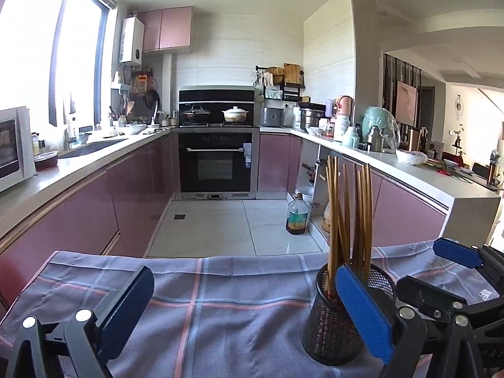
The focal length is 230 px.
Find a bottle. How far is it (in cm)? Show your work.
Position in the image: (296, 222)
Edges: (294, 234), (300, 193)
Size in the image = √((300 - 294)² + (234 - 193)²) = 41 px
True size ≈ 34.6 cm
Depth = focal length × true size / size in the image = 230 × 34.6 / 41 = 194.1 cm
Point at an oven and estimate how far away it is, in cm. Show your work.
Position in the image: (217, 162)
Edges: (178, 164), (256, 164)
Size in the image = 256 - 178 = 78 px
True size ≈ 81.7 cm
Depth = focal length × true size / size in the image = 230 × 81.7 / 78 = 240.9 cm
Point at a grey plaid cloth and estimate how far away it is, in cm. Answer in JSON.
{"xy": [212, 363], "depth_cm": 19.9}
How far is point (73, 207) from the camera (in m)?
0.596
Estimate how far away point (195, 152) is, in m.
2.247
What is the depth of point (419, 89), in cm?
274.8
